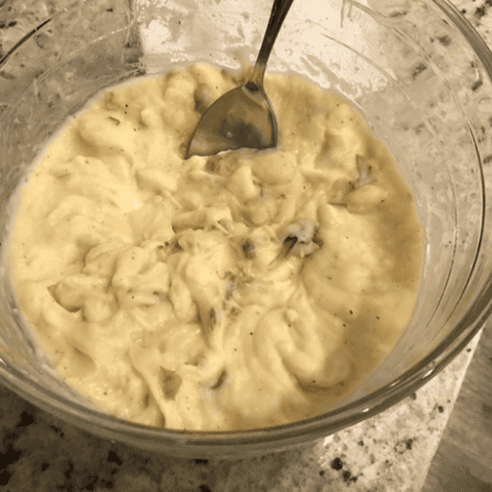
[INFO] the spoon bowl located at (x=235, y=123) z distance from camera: 12.2 inches
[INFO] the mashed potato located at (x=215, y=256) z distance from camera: 11.0 inches
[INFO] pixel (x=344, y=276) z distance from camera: 10.9 inches
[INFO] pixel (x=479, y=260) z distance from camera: 10.1 inches
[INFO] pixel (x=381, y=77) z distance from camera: 12.2 inches
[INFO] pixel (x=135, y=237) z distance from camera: 11.6 inches
